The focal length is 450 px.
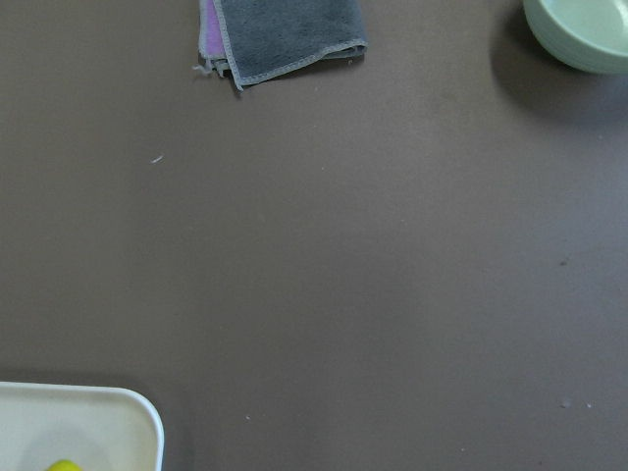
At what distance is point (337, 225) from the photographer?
1.075 feet

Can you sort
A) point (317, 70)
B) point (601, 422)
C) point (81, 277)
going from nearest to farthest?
point (601, 422), point (81, 277), point (317, 70)

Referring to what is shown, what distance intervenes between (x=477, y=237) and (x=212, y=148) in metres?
0.206

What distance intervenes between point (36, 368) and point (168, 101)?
0.215 metres

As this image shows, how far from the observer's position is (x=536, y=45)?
354 mm

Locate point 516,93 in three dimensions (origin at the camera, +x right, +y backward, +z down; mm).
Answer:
(153, -345, -107)

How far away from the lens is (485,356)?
0.304m

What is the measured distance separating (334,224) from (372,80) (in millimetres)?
119

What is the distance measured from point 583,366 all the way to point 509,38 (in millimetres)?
249

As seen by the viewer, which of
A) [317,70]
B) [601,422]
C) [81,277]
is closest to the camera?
[601,422]

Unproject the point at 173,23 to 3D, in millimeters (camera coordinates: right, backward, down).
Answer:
(-116, -370, -172)

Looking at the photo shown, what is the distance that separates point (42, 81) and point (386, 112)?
274 mm

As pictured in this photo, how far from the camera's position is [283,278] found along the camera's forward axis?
12.63 inches

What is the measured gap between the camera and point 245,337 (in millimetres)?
313

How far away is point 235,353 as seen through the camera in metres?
0.310

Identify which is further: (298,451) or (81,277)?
(81,277)

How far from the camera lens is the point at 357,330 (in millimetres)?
311

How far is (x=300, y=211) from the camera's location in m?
0.331

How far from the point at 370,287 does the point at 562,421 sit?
0.150 metres

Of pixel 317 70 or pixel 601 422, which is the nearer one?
pixel 601 422

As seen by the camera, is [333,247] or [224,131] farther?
[224,131]

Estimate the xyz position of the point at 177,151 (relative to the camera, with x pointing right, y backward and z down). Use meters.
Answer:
(-0.105, -0.345, -0.063)

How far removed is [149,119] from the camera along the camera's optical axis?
35.2cm
